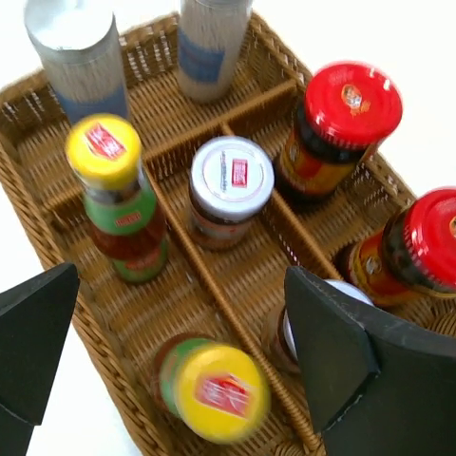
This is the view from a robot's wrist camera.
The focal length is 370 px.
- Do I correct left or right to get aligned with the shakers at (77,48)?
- Left
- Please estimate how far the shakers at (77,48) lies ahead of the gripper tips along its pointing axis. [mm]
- ~158 millimeters
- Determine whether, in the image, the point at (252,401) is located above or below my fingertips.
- Below
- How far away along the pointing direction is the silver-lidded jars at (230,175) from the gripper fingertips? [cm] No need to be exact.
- ~12 centimeters
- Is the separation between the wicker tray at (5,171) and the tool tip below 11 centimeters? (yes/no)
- No
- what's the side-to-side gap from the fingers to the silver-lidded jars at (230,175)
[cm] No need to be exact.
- Right 3 centimeters
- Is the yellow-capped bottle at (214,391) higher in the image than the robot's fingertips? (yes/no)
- No
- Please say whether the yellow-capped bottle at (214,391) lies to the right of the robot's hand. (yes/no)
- Yes
